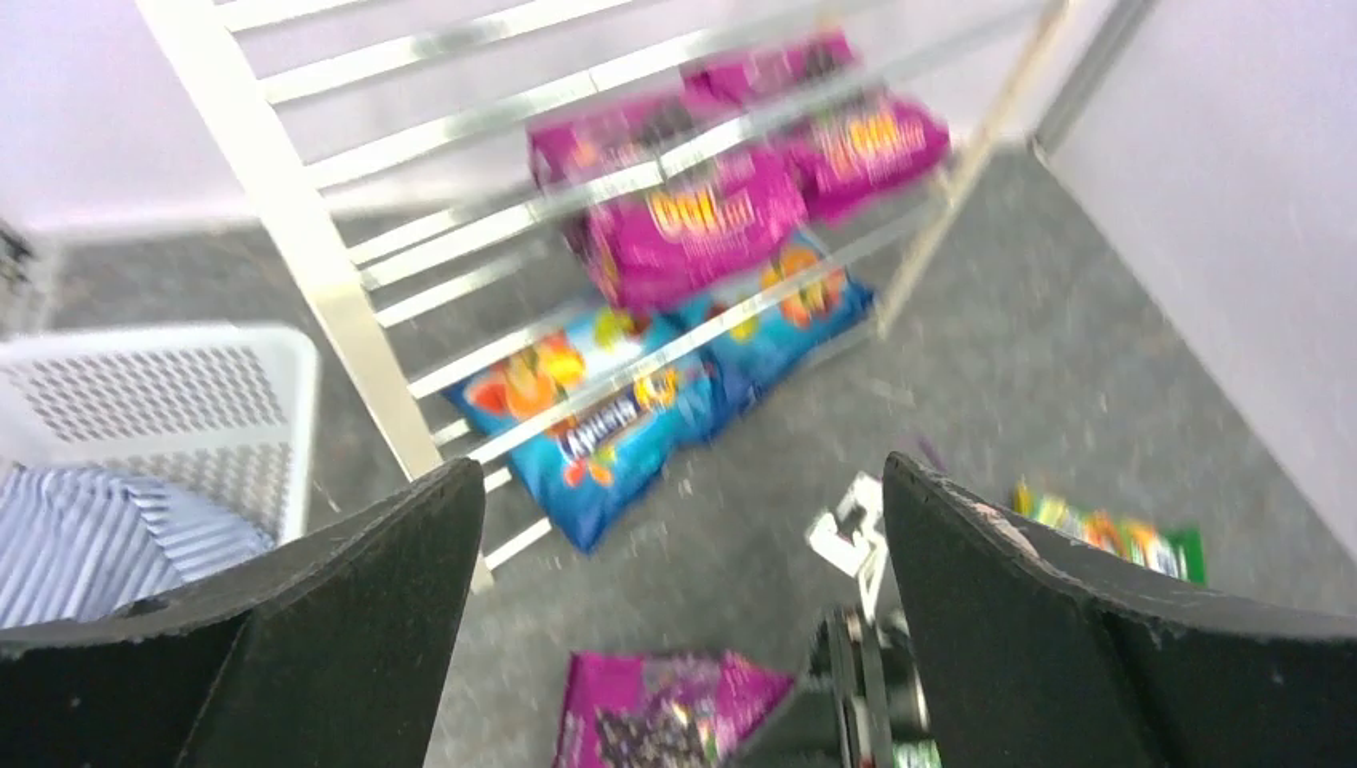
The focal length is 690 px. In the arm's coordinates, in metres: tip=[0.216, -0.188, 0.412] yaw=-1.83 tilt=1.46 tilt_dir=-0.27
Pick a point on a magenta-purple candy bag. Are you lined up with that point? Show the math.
Magenta-purple candy bag: at (637, 719)
Where the gripper would land, going straight down: (624, 705)
Error right in the image ≈ 0.008 m
Error up in the image ≈ -0.007 m
Image right, in the arm's axes = (cos(yaw), sin(yaw)) = (cos(-1.83), sin(-1.83)) = (-0.256, -0.967)
Image up, in the arm's axes = (-sin(yaw), cos(yaw)) = (0.967, -0.256)
Move = error right * image right + error up * image up = 0.008 * (-0.256, -0.967) + (-0.007) * (0.967, -0.256) = (-0.009, -0.006) m
Target = tip + move = (0.216, -0.188) + (-0.009, -0.006) = (0.207, -0.194) m
Length of the move = sqrt((-0.009)^2 + (-0.006)^2) = 0.011 m
Lined up (within 0.02 m)? 0.011 < 0.02, so yes
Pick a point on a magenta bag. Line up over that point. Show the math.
Magenta bag: at (874, 143)
Where the gripper would land, going straight down: (624, 705)
Error right in the image ≈ 0.151 m
Error up in the image ≈ 0.333 m
Image right, in the arm's axes = (cos(yaw), sin(yaw)) = (cos(-1.83), sin(-1.83)) = (-0.256, -0.967)
Image up, in the arm's axes = (-sin(yaw), cos(yaw)) = (0.967, -0.256)
Move = error right * image right + error up * image up = 0.151 * (-0.256, -0.967) + 0.333 * (0.967, -0.256) = (0.283, -0.231) m
Target = tip + move = (0.216, -0.188) + (0.283, -0.231) = (0.499, -0.419) m
Length of the move = sqrt(0.283^2 + (-0.231)^2) = 0.365 m
Lined up before moving (within 0.02 m)? 0.365 >= 0.02, so no
